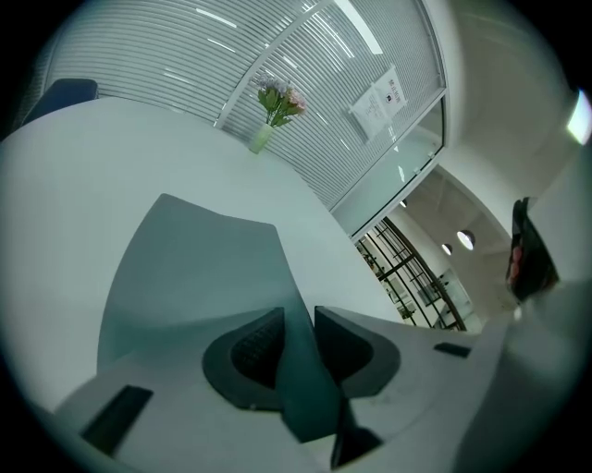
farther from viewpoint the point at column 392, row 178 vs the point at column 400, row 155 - The point at column 392, row 178
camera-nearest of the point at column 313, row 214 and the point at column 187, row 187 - The point at column 187, row 187
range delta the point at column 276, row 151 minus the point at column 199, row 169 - 49.1 cm
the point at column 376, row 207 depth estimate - 168.2 cm
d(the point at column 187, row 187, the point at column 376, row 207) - 196.7 cm
